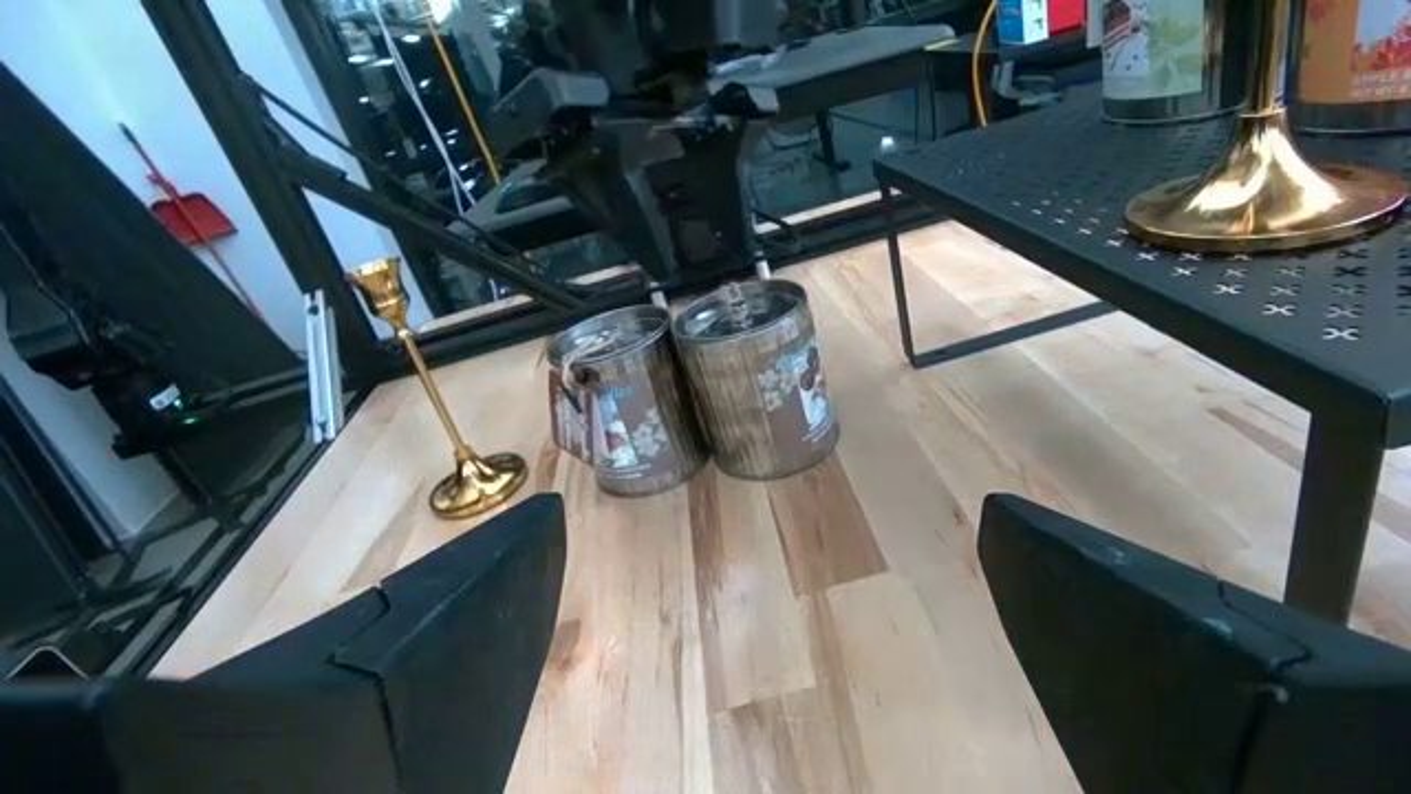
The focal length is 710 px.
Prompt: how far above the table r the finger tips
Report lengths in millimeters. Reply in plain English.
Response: The drop is 160 millimeters.

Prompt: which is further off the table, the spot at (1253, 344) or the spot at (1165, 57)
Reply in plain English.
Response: It's the spot at (1165, 57).

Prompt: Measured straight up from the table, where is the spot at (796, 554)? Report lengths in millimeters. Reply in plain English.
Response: Its height is 0 millimeters.

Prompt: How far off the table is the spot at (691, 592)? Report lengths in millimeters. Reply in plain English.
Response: Its height is 0 millimeters.

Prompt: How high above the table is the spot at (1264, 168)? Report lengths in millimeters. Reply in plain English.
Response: Its height is 155 millimeters.

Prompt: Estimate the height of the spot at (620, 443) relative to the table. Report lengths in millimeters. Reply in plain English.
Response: It's 39 millimeters up.

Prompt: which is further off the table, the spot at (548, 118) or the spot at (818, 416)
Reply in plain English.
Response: It's the spot at (548, 118).

